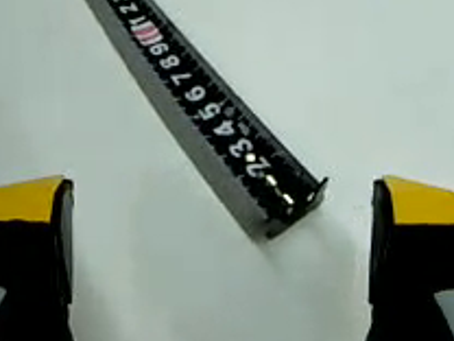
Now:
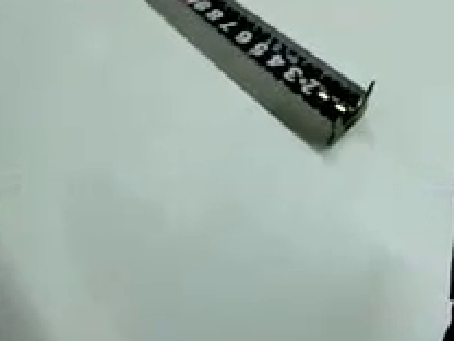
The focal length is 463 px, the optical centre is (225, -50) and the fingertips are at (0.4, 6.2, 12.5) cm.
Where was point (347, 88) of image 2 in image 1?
[299, 177]
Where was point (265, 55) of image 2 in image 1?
[214, 120]
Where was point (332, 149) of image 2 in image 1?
[273, 242]
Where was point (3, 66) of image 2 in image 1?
out of view
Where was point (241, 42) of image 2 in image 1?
[190, 100]
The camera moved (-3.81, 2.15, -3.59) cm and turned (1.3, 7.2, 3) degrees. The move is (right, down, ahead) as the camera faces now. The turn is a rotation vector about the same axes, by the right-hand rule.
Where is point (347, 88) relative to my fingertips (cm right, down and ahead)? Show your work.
Same point in image 1: (299, 177)
Lens distortion: too large to triangulate
Estimated depth ≈ 17.7 cm
Right of the camera ≈ 4.9 cm
Down from the camera ≈ 5.6 cm
Offset = (right, down, depth) - fingertips = (4.9, 5.6, 17.7) - (0.4, 6.2, 12.5) = (4.5, -0.6, 5.2) cm
Between the fingers? no
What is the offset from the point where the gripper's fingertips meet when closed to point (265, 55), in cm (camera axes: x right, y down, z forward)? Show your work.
Same point in image 1: (214, 120)
Lens distortion: small
Corrected for the turn = (214, 120) rotated by (-1.3, -7.2, -3) degrees = (164, 136)
Disparity in x = 164 - 265 = -101 px
Pixels from centre = 164 - 225 = -61 px
Depth = (focal length × move right - pixels from centre × move ahead) / disparity = (463 × (-3.81) - (-61) × (-3.59)) / (-101) = (-1764.03 - 218.99) / (-101) = -1983.02 / (-101) = 19.6 cm
Right of the camera = (x - centre x) × depth / focal length = (265 - 225) × 19.6 / 463 = 1.7 cm
Down from the camera = (y - centre y) × depth / focal length = (55 - (-50)) × 19.6 / 463 = 4.4 cm
Offset = (right, down, depth) - fingertips = (1.7, 4.4, 19.6) - (0.4, 6.2, 12.5) = (1.3, -1.8, 7.1) cm
Between the fingers? no
